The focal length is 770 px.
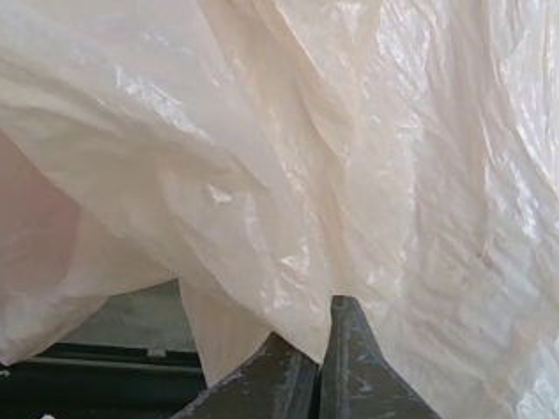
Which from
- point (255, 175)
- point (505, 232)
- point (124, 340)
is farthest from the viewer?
point (124, 340)

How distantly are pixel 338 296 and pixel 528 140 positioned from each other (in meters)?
0.054

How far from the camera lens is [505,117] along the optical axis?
15.5cm

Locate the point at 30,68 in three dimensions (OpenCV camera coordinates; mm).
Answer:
(-41, -23, 132)

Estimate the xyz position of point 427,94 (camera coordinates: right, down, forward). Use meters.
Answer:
(0.031, -0.024, 0.156)

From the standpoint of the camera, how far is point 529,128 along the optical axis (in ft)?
0.509

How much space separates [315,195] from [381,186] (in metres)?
0.014

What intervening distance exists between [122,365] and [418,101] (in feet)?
0.576

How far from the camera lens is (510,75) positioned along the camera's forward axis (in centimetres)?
15.7

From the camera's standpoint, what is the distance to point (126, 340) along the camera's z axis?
28.6 centimetres

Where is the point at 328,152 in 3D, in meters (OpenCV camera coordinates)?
(0.010, -0.011, 0.148)

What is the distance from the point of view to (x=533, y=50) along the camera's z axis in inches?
6.34

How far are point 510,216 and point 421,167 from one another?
0.068ft

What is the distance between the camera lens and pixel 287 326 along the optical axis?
0.120m

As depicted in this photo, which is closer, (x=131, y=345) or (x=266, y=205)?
(x=266, y=205)

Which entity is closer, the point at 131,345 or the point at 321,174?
the point at 321,174

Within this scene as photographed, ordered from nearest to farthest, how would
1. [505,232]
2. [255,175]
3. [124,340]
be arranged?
[255,175] < [505,232] < [124,340]

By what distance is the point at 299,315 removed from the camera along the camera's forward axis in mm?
124

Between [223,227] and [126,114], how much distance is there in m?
0.025

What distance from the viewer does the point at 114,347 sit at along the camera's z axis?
286 millimetres

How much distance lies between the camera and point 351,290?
14.4 centimetres

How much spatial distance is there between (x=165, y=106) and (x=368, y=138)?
1.65 inches

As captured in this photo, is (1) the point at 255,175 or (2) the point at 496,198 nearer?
(1) the point at 255,175
